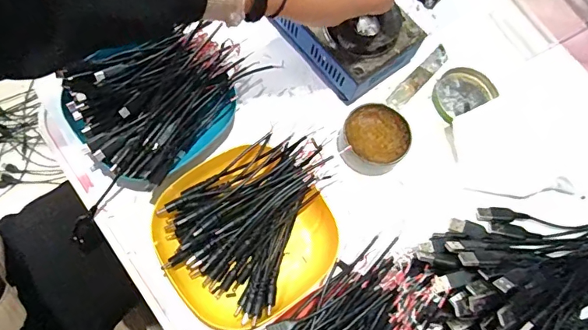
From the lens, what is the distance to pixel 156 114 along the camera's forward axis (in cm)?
39.4

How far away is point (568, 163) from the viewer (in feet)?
1.523

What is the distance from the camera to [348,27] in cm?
44.1

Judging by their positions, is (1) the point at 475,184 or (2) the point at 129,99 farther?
(1) the point at 475,184

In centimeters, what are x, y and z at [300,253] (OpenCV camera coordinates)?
(0.5, 7.8, 39.5)

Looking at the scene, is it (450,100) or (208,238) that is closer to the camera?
(208,238)

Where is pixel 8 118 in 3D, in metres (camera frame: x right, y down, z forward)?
(-0.602, -0.098, 0.927)

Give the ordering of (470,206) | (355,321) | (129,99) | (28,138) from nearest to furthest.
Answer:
(355,321) < (129,99) < (470,206) < (28,138)

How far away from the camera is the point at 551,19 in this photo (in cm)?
53.0

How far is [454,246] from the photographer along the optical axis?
392mm

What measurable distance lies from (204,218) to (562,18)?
0.462m

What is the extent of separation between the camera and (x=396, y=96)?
46.9 cm

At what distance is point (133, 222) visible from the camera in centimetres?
39.5

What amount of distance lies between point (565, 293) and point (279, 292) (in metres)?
0.231

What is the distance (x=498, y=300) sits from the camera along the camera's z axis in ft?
1.170

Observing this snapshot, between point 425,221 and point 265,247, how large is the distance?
0.152 meters

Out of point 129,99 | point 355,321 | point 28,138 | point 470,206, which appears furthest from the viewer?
point 28,138

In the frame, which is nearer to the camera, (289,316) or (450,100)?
(289,316)

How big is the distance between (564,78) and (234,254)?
0.397 m

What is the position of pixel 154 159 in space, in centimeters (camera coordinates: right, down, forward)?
(-11.9, -0.5, 38.1)

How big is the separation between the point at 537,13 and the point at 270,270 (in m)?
0.427

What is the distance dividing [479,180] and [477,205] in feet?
0.082

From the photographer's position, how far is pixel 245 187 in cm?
38.6
